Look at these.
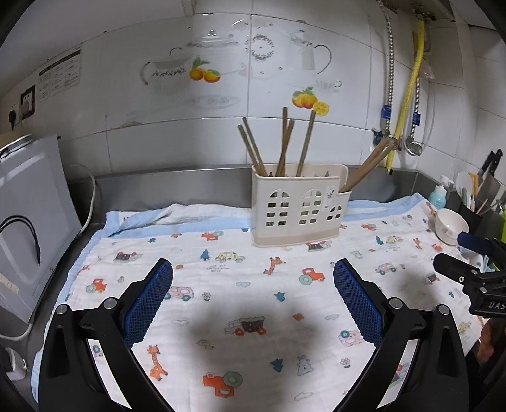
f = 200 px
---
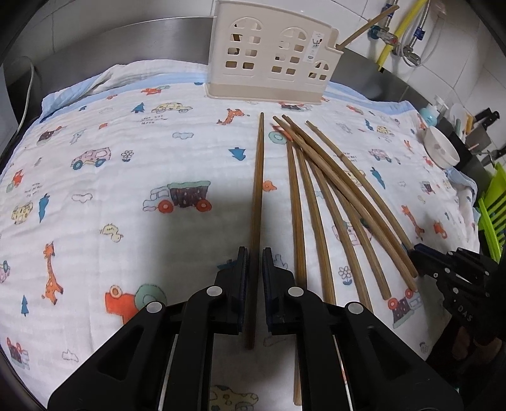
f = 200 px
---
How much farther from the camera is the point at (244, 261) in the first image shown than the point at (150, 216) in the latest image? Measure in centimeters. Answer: 21.2 cm
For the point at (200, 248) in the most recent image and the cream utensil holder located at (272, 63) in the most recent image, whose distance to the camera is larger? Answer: the cream utensil holder located at (272, 63) in the most recent image
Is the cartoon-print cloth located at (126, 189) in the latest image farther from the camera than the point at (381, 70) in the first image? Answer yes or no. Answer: no
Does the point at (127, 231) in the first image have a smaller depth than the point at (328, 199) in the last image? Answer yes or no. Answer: no
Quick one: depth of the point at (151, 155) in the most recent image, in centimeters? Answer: 15.7 cm
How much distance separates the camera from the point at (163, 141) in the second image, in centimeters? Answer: 16.9 cm
